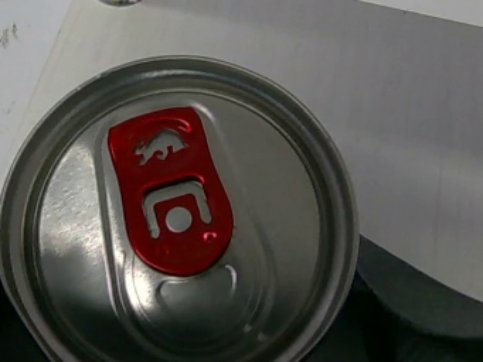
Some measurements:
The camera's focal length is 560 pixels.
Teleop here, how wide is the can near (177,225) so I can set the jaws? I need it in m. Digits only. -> 0.055
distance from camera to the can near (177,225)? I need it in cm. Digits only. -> 8.5
